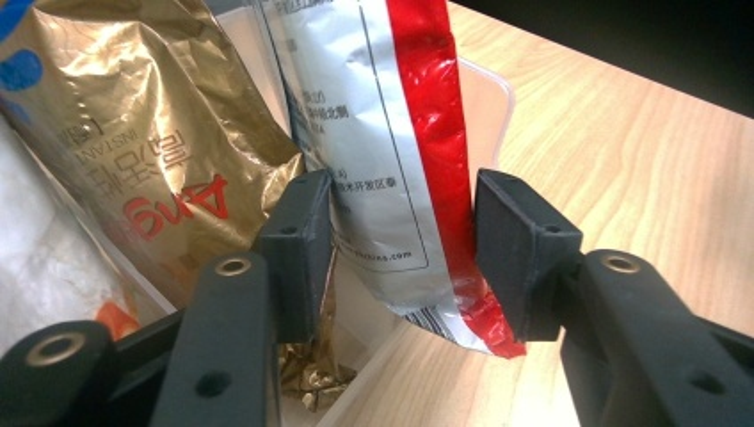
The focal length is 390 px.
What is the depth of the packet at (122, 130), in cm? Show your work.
Real size ≈ 7.1 cm
Endpoints: (60, 183), (229, 40)
Apparent size = √((229 - 60)² + (183 - 40)²) = 221 px
Distance from the camera = focal length · real size / apparent size = 390 · 7.1 / 221 = 12.5 cm
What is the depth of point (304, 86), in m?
0.095
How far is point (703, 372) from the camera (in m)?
0.050
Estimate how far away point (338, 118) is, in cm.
9.4
